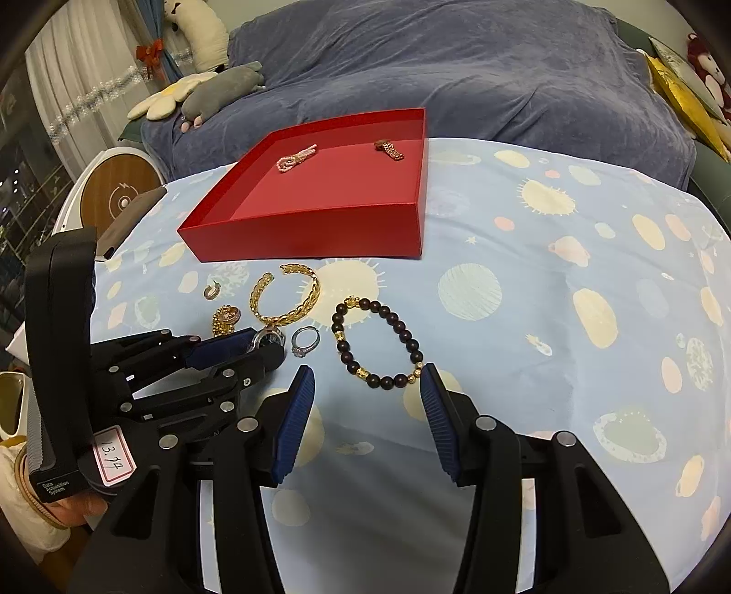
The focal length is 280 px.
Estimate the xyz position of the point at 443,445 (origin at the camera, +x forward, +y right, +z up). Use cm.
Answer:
(8.0, 2.5, -4.9)

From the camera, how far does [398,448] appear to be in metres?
0.137

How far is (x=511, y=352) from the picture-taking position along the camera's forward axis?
0.512 feet

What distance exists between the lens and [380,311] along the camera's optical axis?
191 mm

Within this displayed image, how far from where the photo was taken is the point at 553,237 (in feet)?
0.663

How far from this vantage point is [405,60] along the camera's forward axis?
2.537 feet

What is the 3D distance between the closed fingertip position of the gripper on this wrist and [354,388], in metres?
0.040

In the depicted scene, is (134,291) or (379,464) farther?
(134,291)

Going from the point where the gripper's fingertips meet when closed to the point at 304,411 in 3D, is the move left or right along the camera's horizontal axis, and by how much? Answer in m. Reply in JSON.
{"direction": "left", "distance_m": 0.025}

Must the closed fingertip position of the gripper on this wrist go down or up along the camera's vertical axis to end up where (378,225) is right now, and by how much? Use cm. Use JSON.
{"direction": "up", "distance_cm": 8.6}

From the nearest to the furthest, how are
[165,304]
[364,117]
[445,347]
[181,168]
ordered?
[445,347], [165,304], [364,117], [181,168]

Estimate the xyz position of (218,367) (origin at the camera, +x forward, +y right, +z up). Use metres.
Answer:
(0.137, -0.081, -0.039)

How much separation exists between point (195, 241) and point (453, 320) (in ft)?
0.824

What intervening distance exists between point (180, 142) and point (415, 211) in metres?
1.276

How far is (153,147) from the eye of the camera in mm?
884

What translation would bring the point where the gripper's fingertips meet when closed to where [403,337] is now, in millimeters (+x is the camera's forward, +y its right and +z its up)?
(46, 22, 11)

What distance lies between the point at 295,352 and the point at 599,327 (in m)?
0.215

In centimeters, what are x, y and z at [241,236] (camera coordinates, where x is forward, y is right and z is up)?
(22.9, -11.0, 5.4)

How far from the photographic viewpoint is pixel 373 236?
203 mm

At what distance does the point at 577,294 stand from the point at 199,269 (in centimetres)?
35.4

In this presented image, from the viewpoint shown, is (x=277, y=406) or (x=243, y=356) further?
(x=243, y=356)

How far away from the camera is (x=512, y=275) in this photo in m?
0.189

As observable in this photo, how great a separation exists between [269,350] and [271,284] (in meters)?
0.079

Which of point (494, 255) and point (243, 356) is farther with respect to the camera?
point (494, 255)

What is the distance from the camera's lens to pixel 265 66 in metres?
1.010

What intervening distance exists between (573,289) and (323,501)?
218mm

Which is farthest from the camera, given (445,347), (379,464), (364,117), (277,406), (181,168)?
(181,168)
